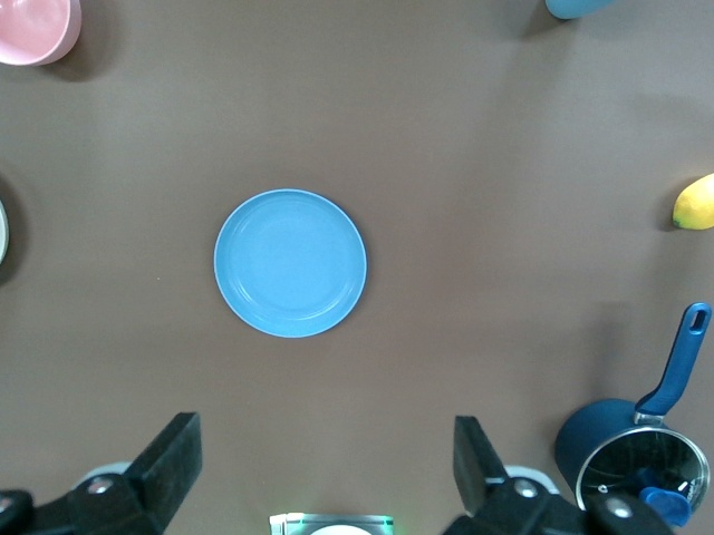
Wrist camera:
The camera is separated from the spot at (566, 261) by 58.7 cm.
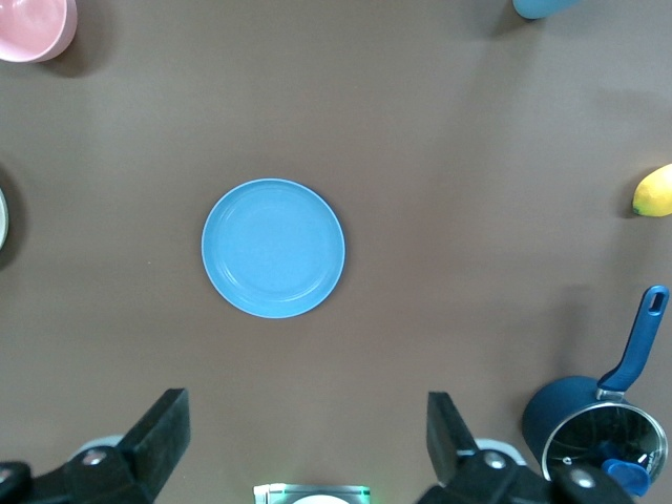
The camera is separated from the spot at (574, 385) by 60.8 cm.
